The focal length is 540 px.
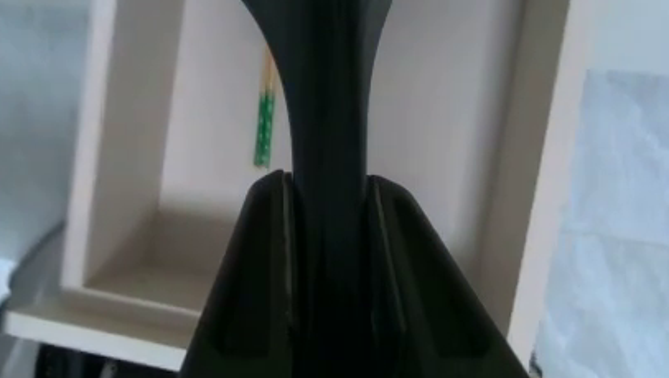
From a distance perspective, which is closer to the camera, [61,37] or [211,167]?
[211,167]

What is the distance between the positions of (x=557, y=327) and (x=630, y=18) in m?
0.54

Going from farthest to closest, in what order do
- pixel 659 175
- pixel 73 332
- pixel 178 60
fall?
pixel 659 175 → pixel 178 60 → pixel 73 332

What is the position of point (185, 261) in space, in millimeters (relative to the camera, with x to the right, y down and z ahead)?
(-157, 76, 552)

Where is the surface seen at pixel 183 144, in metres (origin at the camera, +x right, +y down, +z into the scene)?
(-0.156, -0.046, 0.546)

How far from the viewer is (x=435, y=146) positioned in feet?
1.80

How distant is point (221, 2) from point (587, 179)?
0.67 m

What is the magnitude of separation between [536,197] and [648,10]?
298 mm

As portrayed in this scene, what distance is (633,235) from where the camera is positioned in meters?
0.92

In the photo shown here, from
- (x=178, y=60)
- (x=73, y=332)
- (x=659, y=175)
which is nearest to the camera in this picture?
(x=73, y=332)

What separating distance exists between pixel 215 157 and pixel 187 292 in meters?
0.15

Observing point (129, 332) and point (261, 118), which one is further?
point (261, 118)

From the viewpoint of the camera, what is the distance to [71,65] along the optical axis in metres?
0.99

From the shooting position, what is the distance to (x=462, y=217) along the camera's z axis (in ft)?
1.81

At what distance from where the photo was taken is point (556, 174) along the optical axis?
1.365 feet

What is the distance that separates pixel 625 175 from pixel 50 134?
3.375ft

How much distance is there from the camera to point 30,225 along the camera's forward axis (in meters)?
1.00

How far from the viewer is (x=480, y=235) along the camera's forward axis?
1.781 ft

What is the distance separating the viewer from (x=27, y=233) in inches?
39.45

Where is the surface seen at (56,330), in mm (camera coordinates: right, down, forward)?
(-209, 107, 385)

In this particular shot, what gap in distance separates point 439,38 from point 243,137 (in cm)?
21.9

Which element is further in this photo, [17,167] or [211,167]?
[17,167]

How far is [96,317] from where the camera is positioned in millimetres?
412
